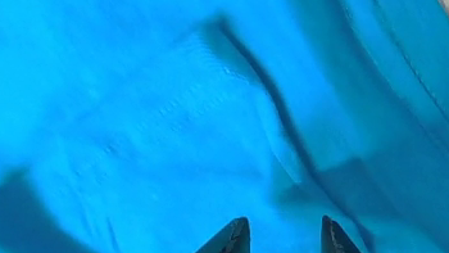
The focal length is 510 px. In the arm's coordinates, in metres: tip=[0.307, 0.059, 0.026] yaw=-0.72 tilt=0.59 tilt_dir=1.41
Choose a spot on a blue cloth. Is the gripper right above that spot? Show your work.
Blue cloth: at (135, 55)
Spot straight below the gripper: (301, 210)
Gap right in the picture ≈ -0.056 m
Gap up in the picture ≈ 0.047 m
Picture right, in the arm's axes = (cos(yaw), sin(yaw)) = (cos(-0.72), sin(-0.72)) = (0.752, -0.659)
Picture up, in the arm's axes = (-sin(yaw), cos(yaw)) = (0.659, 0.752)
Move = gap right × picture right + gap up × picture up = -0.056 × (0.752, -0.659) + 0.047 × (0.659, 0.752) = (-0.011, 0.072) m
Goal = tip + move = (0.307, 0.059) + (-0.011, 0.072) = (0.296, 0.131) m
Distance to move = √((-0.011)² + 0.072²) = 0.073 m
Lined up (within 0.02 m)? 0.073 ≥ 0.02, so no
